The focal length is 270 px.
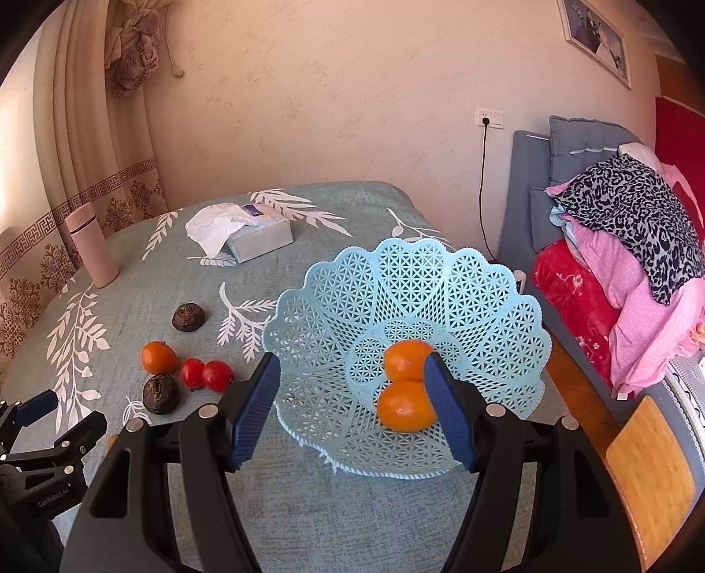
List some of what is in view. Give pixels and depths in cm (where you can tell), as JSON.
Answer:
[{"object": "wooden board", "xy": [652, 476]}, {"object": "light blue lattice basket", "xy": [484, 308], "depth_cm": 22.4}]

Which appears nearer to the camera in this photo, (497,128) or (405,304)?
(405,304)

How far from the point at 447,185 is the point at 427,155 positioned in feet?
0.618

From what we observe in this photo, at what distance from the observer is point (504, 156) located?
1.127m

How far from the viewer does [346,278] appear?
0.266 metres

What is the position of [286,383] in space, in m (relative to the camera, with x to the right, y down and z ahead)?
(-0.045, 0.068, 0.184)

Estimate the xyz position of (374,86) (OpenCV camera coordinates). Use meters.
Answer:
(0.104, -0.830, 0.879)

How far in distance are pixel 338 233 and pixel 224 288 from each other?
0.193 meters

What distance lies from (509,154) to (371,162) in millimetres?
770

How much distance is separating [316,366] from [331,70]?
1.104m

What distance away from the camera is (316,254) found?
36.8 cm

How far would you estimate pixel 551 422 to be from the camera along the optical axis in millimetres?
151

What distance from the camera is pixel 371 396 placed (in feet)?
0.672

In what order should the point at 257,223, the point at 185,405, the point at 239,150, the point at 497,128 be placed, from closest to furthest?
1. the point at 185,405
2. the point at 257,223
3. the point at 239,150
4. the point at 497,128

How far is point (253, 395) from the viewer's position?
0.277ft

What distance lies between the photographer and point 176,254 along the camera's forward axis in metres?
0.412

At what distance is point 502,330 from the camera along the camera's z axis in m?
0.200

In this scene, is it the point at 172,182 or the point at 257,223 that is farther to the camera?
the point at 172,182
